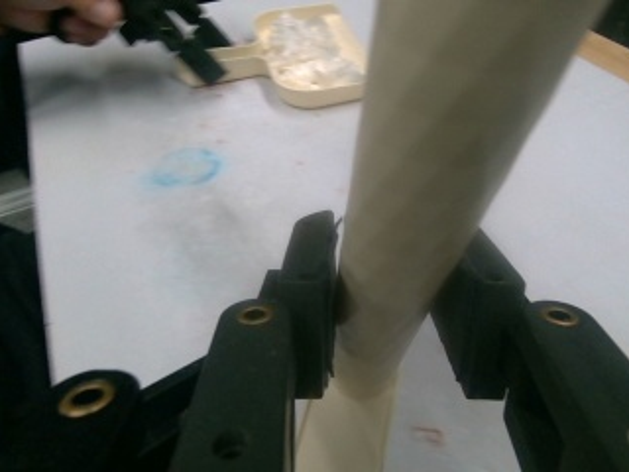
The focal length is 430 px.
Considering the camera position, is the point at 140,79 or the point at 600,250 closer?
the point at 600,250

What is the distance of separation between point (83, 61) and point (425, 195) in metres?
0.490

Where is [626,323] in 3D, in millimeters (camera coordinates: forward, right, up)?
(219, 171, -48)

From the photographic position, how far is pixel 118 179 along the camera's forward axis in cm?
32.7

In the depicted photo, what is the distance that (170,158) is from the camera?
0.339 m

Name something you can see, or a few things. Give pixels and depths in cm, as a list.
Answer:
- cream brush handle (445, 168): 6.0 cm

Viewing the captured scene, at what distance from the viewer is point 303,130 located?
0.353 m

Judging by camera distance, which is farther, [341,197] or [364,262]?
[341,197]

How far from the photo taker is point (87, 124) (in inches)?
14.80

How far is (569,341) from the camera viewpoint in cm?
6.1

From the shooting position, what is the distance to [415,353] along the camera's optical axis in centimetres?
21.9

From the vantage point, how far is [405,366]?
0.215 m

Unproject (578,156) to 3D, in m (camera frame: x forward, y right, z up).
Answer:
(0.310, 0.203, 0.061)

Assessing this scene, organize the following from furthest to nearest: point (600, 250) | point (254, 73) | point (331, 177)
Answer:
point (254, 73)
point (331, 177)
point (600, 250)

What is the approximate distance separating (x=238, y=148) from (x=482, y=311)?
0.966 feet

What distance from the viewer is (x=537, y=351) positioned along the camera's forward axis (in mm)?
61

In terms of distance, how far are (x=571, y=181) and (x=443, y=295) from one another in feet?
0.864

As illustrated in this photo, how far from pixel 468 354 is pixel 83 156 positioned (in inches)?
13.85
